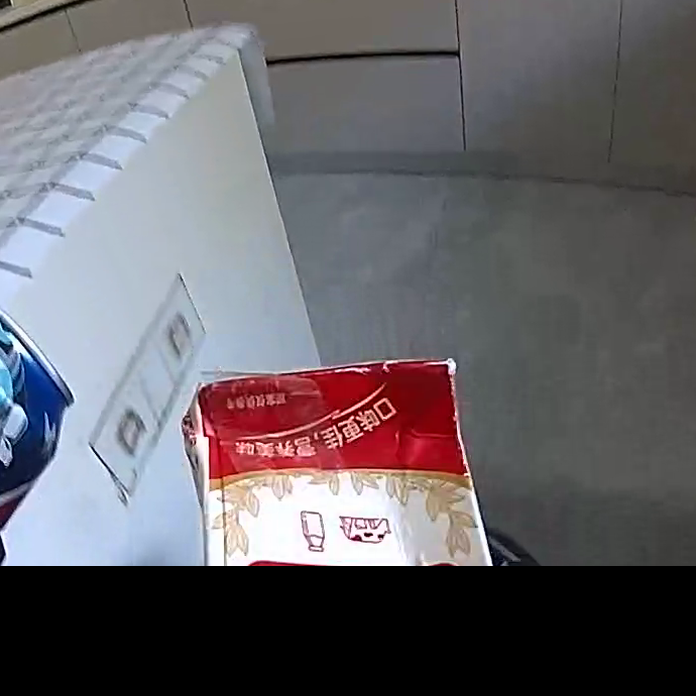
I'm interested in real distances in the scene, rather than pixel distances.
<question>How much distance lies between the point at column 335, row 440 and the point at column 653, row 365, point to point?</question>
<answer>1324 millimetres</answer>
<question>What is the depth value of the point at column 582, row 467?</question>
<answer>It's about 1082 millimetres away.</answer>
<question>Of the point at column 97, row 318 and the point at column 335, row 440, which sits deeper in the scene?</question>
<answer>It would be the point at column 97, row 318.</answer>
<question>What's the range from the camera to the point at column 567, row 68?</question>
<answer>About 1549 millimetres.</answer>
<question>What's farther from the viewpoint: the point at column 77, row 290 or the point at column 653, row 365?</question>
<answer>The point at column 653, row 365 is deeper.</answer>
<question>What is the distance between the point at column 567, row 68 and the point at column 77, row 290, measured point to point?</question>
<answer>Close to 1515 millimetres.</answer>
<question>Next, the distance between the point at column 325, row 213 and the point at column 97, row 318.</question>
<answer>I get 1431 millimetres.</answer>
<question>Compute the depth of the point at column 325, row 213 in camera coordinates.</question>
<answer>It's roughly 1822 millimetres from the lens.</answer>
